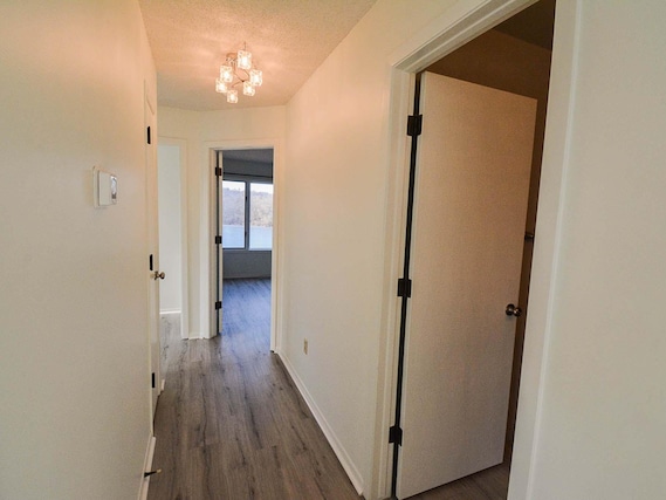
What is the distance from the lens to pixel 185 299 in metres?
3.56

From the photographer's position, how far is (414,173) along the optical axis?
4.90 feet

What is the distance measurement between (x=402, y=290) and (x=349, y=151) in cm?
83

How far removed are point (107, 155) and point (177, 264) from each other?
380 centimetres

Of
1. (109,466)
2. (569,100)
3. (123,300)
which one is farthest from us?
(123,300)

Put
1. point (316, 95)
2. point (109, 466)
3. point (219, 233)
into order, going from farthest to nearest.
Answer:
point (219, 233)
point (316, 95)
point (109, 466)

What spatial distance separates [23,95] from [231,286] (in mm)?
6186

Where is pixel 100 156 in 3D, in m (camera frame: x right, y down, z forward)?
(-0.68, -0.27, 0.97)

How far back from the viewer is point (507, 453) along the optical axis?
79.1 inches

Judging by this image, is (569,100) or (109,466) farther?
(109,466)

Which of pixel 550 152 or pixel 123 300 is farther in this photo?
pixel 123 300

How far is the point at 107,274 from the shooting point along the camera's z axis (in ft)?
3.51

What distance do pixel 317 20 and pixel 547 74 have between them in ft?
4.94

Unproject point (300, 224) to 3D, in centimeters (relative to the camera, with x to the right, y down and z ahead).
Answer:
(-27, -22, 276)

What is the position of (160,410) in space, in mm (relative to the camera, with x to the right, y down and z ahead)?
(-1212, 1132, 2339)

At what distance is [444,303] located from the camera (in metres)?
1.59

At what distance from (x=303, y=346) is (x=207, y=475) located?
1.09 meters

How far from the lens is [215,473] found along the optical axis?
180 cm

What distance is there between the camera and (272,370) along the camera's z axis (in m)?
3.02

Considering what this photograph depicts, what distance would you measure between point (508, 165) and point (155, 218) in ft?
7.29

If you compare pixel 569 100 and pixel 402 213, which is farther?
pixel 402 213

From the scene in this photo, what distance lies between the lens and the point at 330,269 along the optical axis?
2131mm

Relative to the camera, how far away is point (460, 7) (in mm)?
1042
